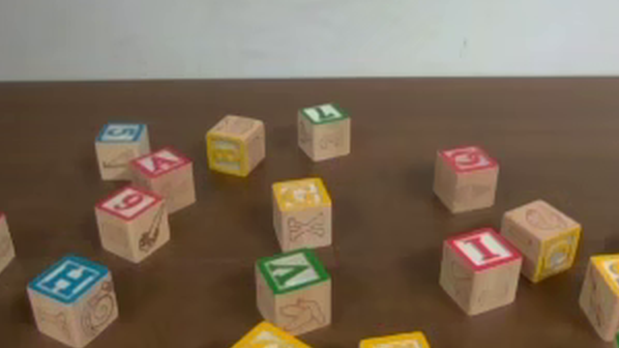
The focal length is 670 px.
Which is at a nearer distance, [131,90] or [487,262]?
[487,262]

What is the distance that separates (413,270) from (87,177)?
0.805 ft

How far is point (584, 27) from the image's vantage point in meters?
0.61

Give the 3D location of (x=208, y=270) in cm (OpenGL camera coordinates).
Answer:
(-5.9, -5.6, -39.0)

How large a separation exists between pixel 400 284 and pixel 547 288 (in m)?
0.08

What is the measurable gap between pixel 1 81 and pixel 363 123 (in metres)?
0.35

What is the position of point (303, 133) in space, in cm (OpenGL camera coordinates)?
(-0.5, 3.0, -50.2)

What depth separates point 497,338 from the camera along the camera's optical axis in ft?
1.12

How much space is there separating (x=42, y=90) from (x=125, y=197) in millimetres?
271

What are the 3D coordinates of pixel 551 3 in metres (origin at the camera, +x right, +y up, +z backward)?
(0.217, 0.154, -0.602)

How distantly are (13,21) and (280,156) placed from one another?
0.30 meters

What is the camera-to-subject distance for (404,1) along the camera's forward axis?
23.62 inches

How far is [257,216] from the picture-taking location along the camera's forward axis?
0.44m

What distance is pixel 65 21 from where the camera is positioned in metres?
0.61

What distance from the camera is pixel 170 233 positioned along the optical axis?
422mm

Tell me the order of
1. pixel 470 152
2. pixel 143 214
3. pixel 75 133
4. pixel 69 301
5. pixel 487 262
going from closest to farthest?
pixel 69 301, pixel 487 262, pixel 143 214, pixel 470 152, pixel 75 133

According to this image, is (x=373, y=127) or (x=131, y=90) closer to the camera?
(x=373, y=127)

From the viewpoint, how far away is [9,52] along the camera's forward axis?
2.051 feet

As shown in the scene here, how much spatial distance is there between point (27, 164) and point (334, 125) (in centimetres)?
23.1

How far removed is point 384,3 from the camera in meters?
0.60

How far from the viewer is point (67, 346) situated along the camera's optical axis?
338 millimetres

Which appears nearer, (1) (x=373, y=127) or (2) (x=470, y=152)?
(2) (x=470, y=152)

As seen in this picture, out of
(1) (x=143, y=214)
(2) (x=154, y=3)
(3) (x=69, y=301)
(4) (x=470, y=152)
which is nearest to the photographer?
(3) (x=69, y=301)
